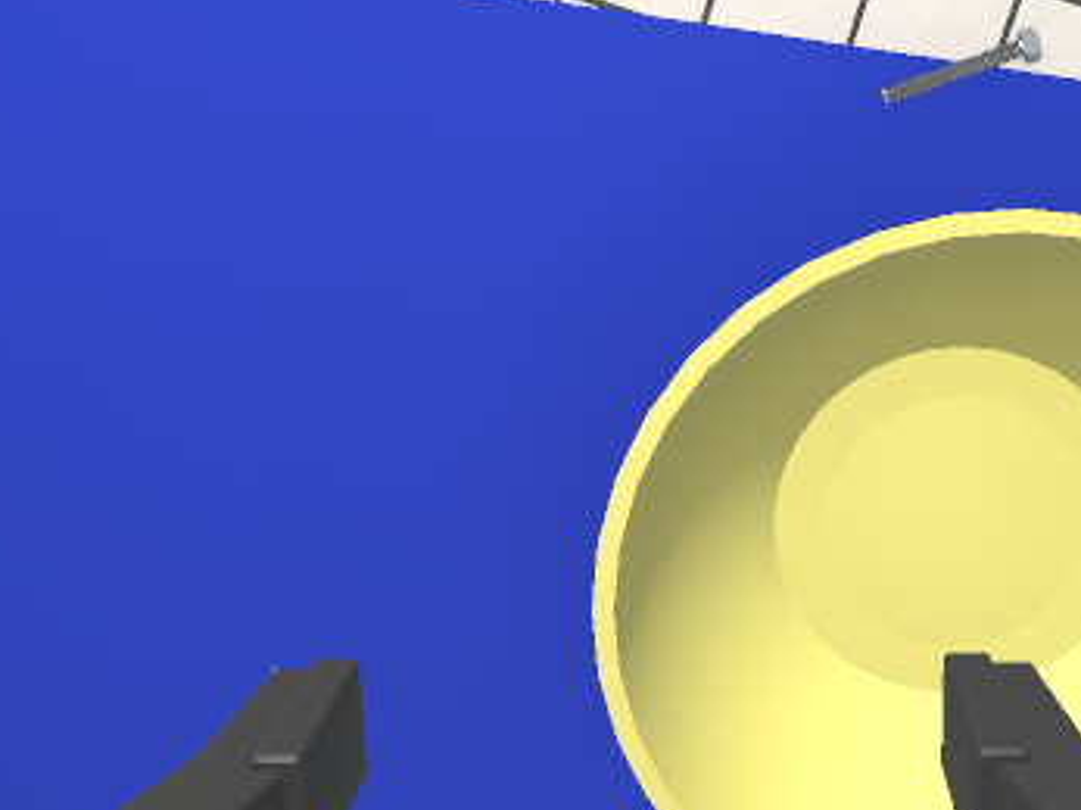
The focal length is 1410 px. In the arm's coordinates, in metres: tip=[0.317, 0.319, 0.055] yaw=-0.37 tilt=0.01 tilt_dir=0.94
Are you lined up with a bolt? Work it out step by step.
Bolt: at (970, 66)
Where the gripper would land: (669, 548)
Offset right in the picture ≈ 0.047 m
Offset up in the picture ≈ 0.070 m
Picture right, in the arm's axes = (cos(yaw), sin(yaw)) = (cos(-0.37), sin(-0.37)) = (0.932, -0.362)
Picture up, in the arm's axes = (-sin(yaw), cos(yaw)) = (0.362, 0.932)
Move = offset right × picture right + offset up × picture up = 0.047 × (0.932, -0.362) + 0.070 × (0.362, 0.932) = (0.069, 0.048) m
Target = tip + move = (0.317, 0.319) + (0.069, 0.048) = (0.386, 0.367) m
Length of the move = √(0.069² + 0.048²) = 0.084 m
Lined up (within 0.02 m)? 0.084 ≥ 0.02, so no
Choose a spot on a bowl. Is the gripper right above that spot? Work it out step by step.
Bowl: at (1004, 515)
Where the gripper would land: (669, 548)
Offset right in the picture ≈ 0.053 m
Offset up in the picture ≈ -0.002 m
Picture right, in the arm's axes = (cos(yaw), sin(yaw)) = (cos(-0.37), sin(-0.37)) = (0.932, -0.362)
Picture up, in the arm's axes = (-sin(yaw), cos(yaw)) = (0.362, 0.932)
Move = offset right × picture right + offset up × picture up = 0.053 × (0.932, -0.362) + (-0.002) × (0.362, 0.932) = (0.049, -0.021) m
Target = tip + move = (0.317, 0.319) + (0.049, -0.021) = (0.366, 0.298) m
Length of the move = √(0.049² + (-0.021)²) = 0.053 m
Lined up (within 0.02 m)? 0.053 ≥ 0.02, so no
